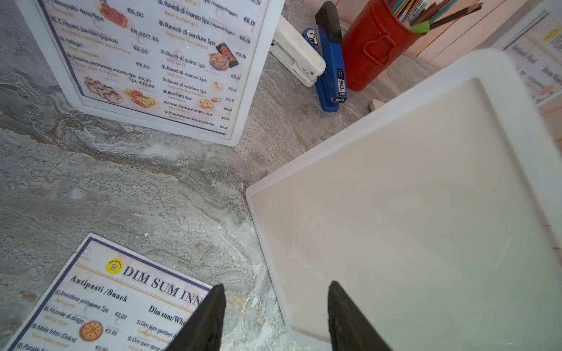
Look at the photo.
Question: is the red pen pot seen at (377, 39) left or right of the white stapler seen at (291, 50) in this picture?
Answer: right

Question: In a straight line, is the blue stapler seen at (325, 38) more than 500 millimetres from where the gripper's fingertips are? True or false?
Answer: false

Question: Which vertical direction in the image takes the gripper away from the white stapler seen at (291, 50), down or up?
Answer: down

